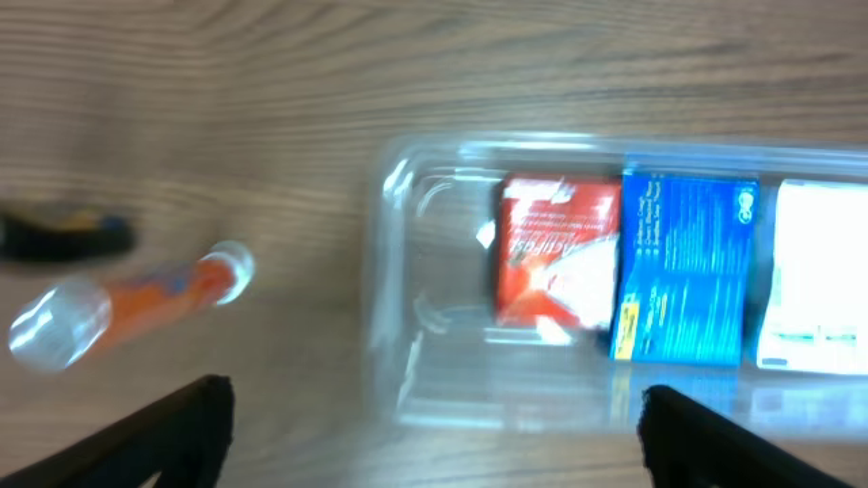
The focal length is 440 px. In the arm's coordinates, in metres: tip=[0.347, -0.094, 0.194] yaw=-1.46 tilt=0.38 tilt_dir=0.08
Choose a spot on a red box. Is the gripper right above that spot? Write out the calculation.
Red box: pixel (555, 258)
Where the gripper would land: (431, 274)
Error right in the image ≈ 0.072 m
Error up in the image ≈ 0.015 m
Image right, in the arm's axes = (cos(yaw), sin(yaw)) = (cos(-1.46), sin(-1.46)) = (0.111, -0.994)
Image up, in the arm's axes = (-sin(yaw), cos(yaw)) = (0.994, 0.111)
Move = error right · image right + error up · image up = 0.072 · (0.111, -0.994) + 0.015 · (0.994, 0.111) = (0.023, -0.070) m
Target = tip + move = (0.347, -0.094) + (0.023, -0.070) = (0.370, -0.164) m
Length of the move = √(0.023² + (-0.070)²) = 0.074 m
Lined up (within 0.02 m)? 0.074 ≥ 0.02, so no
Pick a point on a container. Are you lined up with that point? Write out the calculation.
Container: pixel (395, 293)
Where the gripper would land: (431, 274)
Error right in the image ≈ -0.025 m
Error up in the image ≈ -0.012 m
Image right, in the arm's axes = (cos(yaw), sin(yaw)) = (cos(-1.46), sin(-1.46)) = (0.111, -0.994)
Image up, in the arm's axes = (-sin(yaw), cos(yaw)) = (0.994, 0.111)
Move = error right · image right + error up · image up = -0.025 · (0.111, -0.994) + (-0.012) · (0.994, 0.111) = (-0.015, 0.024) m
Target = tip + move = (0.347, -0.094) + (-0.015, 0.024) = (0.332, -0.070) m
Length of the move = √((-0.015)² + 0.024²) = 0.028 m
Lined up (within 0.02 m)? 0.028 ≥ 0.02, so no
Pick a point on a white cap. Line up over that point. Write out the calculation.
White cap: pixel (61, 326)
Where the gripper would land: (431, 274)
Error right in the image ≈ -0.137 m
Error up in the image ≈ -0.002 m
Image right, in the arm's axes = (cos(yaw), sin(yaw)) = (cos(-1.46), sin(-1.46)) = (0.111, -0.994)
Image up, in the arm's axes = (-sin(yaw), cos(yaw)) = (0.994, 0.111)
Move = error right · image right + error up · image up = -0.137 · (0.111, -0.994) + (-0.002) · (0.994, 0.111) = (-0.017, 0.136) m
Target = tip + move = (0.347, -0.094) + (-0.017, 0.136) = (0.330, 0.042) m
Length of the move = √((-0.017)² + 0.136²) = 0.137 m
Already lined up (within 0.02 m)? 0.137 ≥ 0.02, so no
